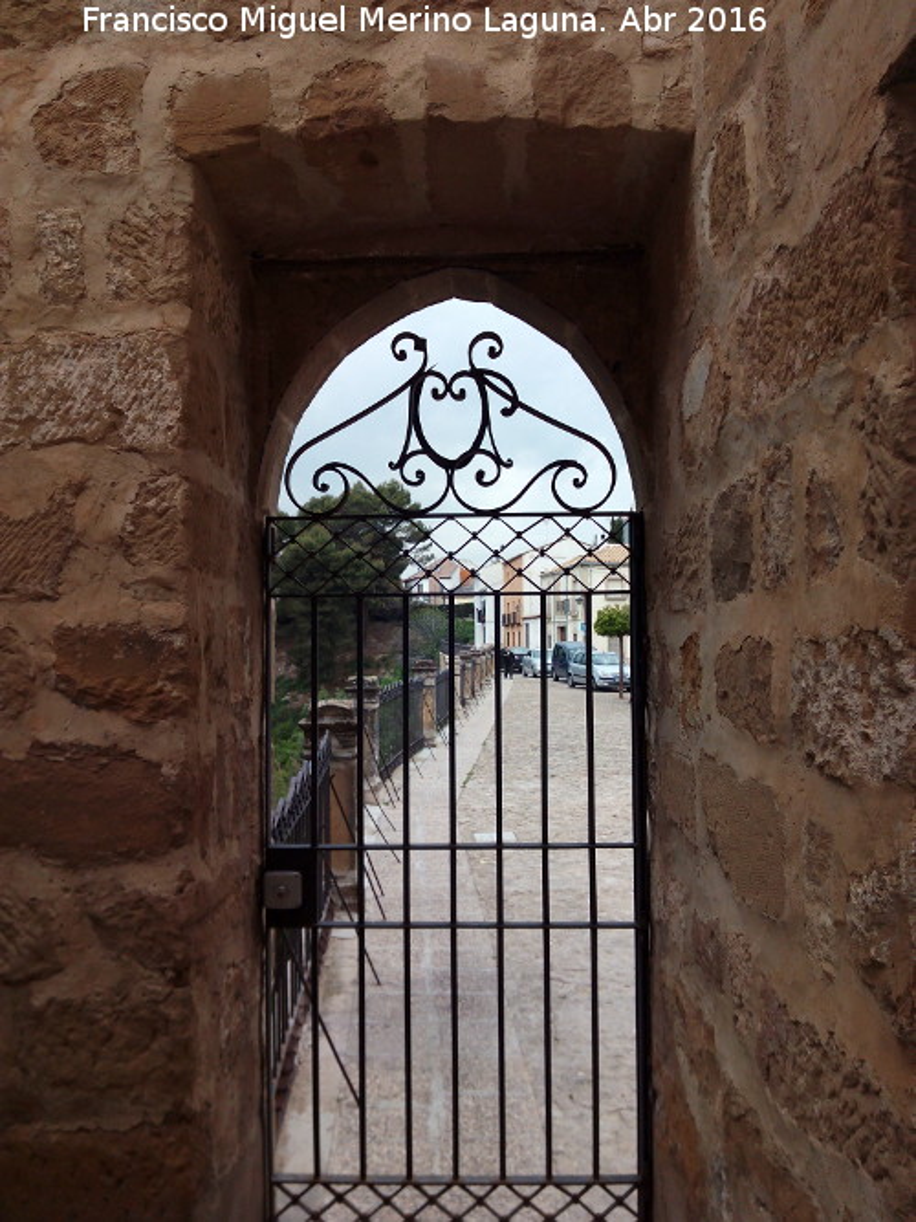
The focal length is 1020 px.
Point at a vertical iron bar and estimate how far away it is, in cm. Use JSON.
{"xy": [499, 907], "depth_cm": 252.8}
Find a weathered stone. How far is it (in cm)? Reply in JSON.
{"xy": [816, 294], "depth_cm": 159.6}
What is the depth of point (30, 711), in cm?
204.7
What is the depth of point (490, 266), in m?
2.527
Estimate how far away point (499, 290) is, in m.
2.559
